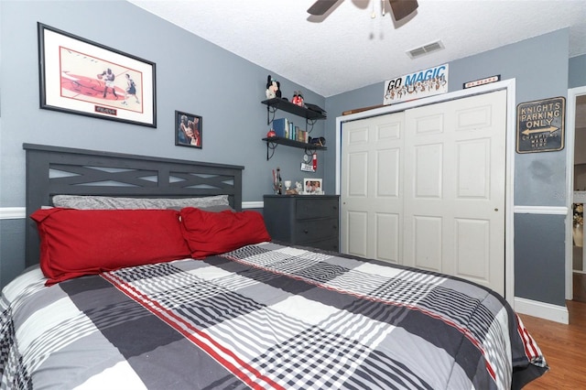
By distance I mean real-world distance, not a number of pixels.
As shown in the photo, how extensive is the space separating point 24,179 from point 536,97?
12.8 ft

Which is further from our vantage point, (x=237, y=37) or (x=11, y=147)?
(x=237, y=37)

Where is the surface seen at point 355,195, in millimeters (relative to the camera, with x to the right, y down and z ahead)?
(853, 6, 3559)

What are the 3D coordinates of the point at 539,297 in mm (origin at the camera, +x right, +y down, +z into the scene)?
(2215, 916, 2350)

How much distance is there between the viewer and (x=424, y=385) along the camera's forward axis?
1.77 feet

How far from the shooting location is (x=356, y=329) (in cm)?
73

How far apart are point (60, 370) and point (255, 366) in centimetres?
42

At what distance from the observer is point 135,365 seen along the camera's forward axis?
57 centimetres

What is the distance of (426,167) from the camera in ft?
9.68

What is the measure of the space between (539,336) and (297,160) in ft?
9.04

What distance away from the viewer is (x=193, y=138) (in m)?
2.29

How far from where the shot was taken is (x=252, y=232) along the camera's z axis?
1.88 m

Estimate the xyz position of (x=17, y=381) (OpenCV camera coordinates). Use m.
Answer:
(-0.68, 0.46, 0.65)

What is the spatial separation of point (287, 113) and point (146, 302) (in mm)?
2718

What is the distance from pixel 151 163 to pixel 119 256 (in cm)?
90

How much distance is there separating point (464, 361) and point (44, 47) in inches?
96.9

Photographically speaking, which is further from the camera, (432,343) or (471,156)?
(471,156)

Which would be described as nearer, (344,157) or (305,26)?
(305,26)

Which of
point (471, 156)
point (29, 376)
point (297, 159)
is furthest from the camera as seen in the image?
point (297, 159)

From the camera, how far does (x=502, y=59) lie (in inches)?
99.0

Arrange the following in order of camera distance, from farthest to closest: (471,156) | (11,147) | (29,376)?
(471,156) > (11,147) > (29,376)

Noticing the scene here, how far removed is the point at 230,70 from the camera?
256cm

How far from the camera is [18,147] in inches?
58.4
